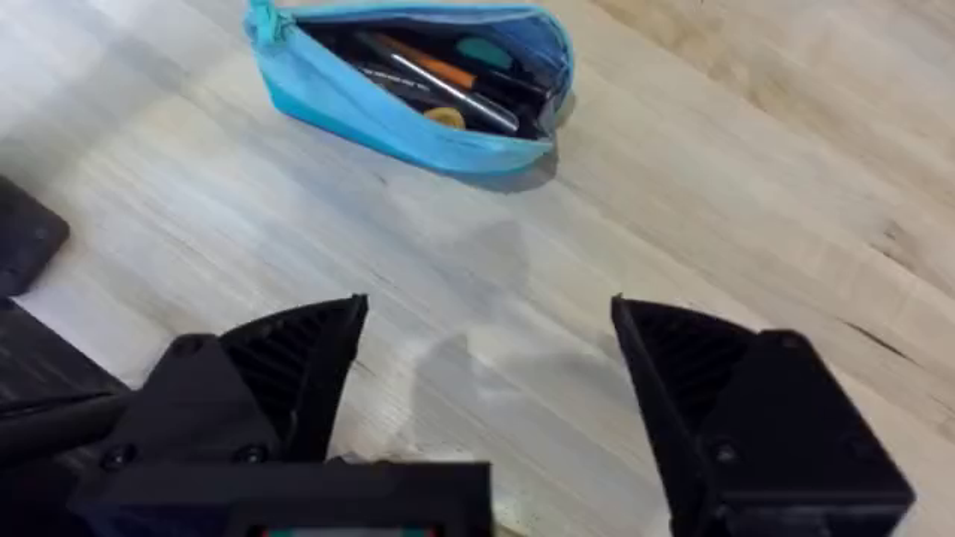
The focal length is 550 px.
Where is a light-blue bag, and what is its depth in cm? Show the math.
Location: (320, 90)
Edges: (268, 85), (569, 90)
Span in pixels = √((569 − 268)² + (90 − 85)²) = 301 px
Physical span ≈ 22.0 cm
Depth = focal length × physical span ÷ span in pixels = 550 × 22.0 ÷ 301 = 40.2 cm
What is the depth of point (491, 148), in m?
0.375
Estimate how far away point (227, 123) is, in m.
0.434
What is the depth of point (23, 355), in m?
1.144
